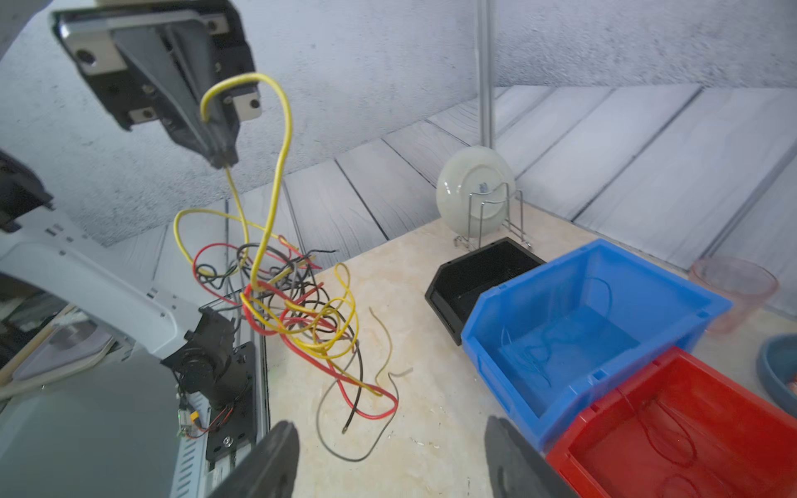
Q: How far would my fingertips travel in a straight line to get to the black tray at pixel (471, 274)?
A: The gap is 44.1 cm.
Q: how much to nudge the hand left or right for the blue bin at pixel (563, 330)
A: Best guess: 25.3 cm right.
Q: tcp to the blue bin at pixel (563, 330) along the approach axis, how far
A: 27.5 cm in the pointing direction.
